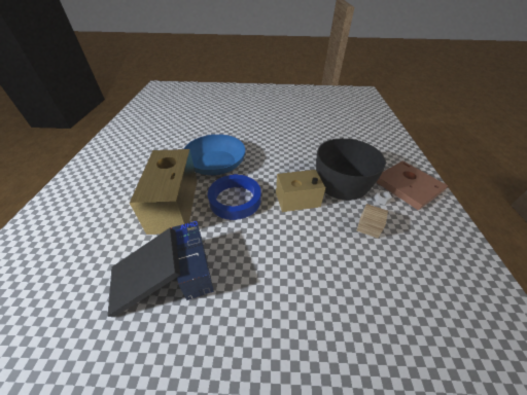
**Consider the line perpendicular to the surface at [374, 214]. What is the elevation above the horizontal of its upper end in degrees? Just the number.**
90

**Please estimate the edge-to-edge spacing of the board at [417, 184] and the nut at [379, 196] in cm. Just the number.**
1.9

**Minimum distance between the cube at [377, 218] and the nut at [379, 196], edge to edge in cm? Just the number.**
5.3

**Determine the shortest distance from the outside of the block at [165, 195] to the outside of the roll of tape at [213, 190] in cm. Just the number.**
3.1

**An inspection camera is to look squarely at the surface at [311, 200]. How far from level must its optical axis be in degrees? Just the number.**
0

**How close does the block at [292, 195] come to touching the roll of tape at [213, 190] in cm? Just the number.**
3.3

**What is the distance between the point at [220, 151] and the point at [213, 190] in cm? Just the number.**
16.1

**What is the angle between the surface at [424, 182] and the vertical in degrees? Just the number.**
90

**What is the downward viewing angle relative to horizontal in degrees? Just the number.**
45

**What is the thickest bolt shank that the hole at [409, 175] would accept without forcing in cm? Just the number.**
2.7

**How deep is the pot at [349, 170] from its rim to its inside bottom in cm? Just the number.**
6.5

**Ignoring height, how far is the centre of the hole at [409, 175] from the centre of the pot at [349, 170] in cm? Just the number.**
14.3

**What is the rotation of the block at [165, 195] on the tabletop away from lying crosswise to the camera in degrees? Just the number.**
86

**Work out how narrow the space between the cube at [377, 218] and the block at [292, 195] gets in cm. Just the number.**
7.4

